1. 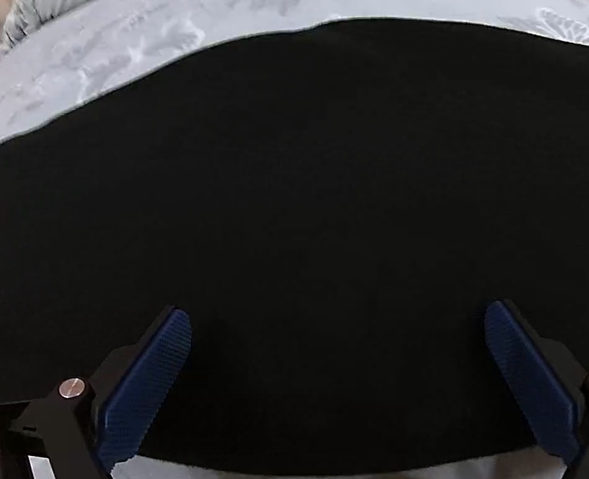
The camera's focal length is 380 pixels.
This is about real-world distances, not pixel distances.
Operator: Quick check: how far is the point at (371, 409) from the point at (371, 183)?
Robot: 8.2 centimeters
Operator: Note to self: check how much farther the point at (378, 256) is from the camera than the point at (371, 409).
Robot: 2.4 centimeters
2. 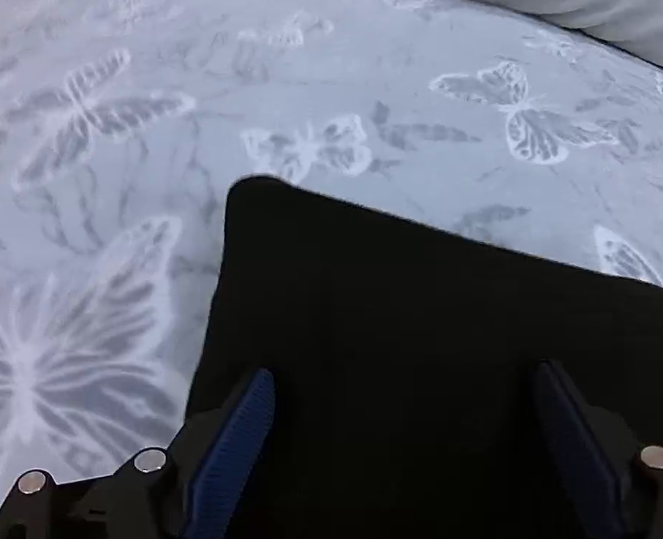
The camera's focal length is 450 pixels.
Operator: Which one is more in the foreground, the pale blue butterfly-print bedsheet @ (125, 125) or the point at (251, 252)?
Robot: the point at (251, 252)
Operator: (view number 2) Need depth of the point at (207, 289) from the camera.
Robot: 17.4 centimeters
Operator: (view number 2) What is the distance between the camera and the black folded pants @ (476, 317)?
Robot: 14.0 centimeters
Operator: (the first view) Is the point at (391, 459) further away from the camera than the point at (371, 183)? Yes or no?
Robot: no
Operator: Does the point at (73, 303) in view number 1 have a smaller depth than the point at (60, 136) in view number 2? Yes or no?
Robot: yes
